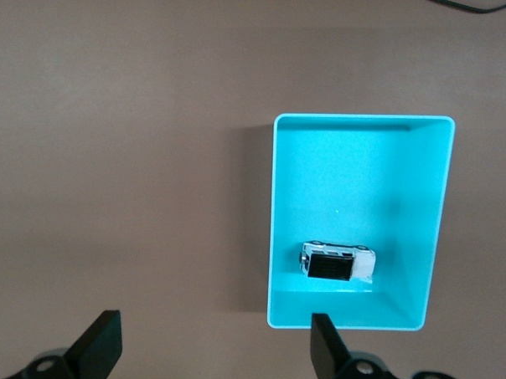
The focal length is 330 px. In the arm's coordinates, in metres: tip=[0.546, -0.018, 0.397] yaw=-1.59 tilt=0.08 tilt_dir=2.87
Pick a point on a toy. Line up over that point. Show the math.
Toy: at (337, 260)
Where the gripper would land: (236, 193)
Offset right in the picture ≈ 0.158 m
Offset up in the picture ≈ -0.097 m
Picture right, in the arm's axes = (cos(yaw), sin(yaw)) = (cos(-1.59), sin(-1.59)) = (-0.019, -1.000)
Picture up, in the arm's axes = (-sin(yaw), cos(yaw)) = (1.000, -0.019)
Move = offset right × picture right + offset up × picture up = 0.158 × (-0.019, -1.000) + (-0.097) × (1.000, -0.019) = (-0.100, -0.156) m
Goal = tip + move = (0.546, -0.018) + (-0.100, -0.156) = (0.446, -0.174) m
Length of the move = √((-0.100)² + (-0.156)²) = 0.185 m
Lined up before moving (within 0.02 m)? 0.185 ≥ 0.02, so no
